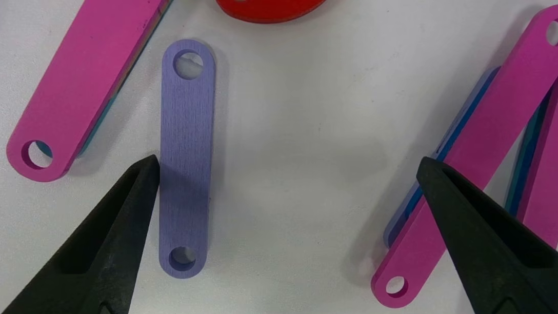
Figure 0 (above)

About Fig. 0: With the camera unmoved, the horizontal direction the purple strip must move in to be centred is right.
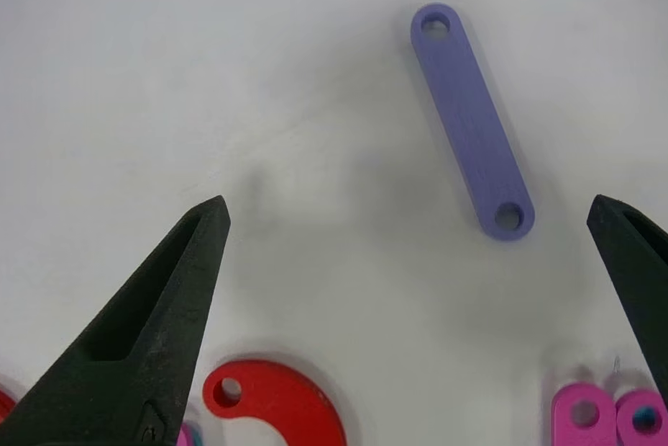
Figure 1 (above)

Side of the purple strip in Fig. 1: right.
